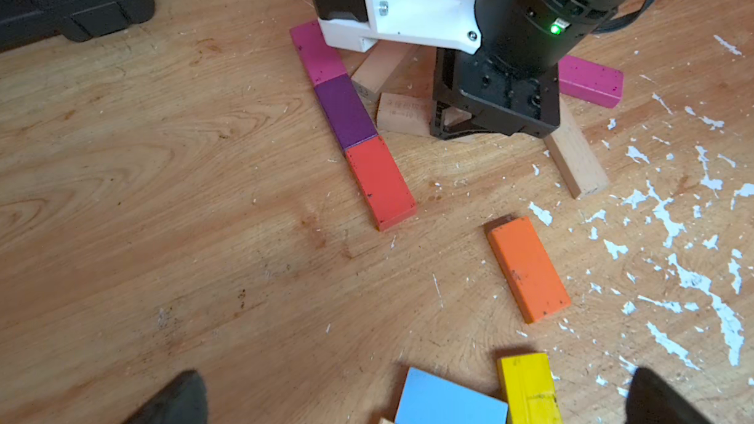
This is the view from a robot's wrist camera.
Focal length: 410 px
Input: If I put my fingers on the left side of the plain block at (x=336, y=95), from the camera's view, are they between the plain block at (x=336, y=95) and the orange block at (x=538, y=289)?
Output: no
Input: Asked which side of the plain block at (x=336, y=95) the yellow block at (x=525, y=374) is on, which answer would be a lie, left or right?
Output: left
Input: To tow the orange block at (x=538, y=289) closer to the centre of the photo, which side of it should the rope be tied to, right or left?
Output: left
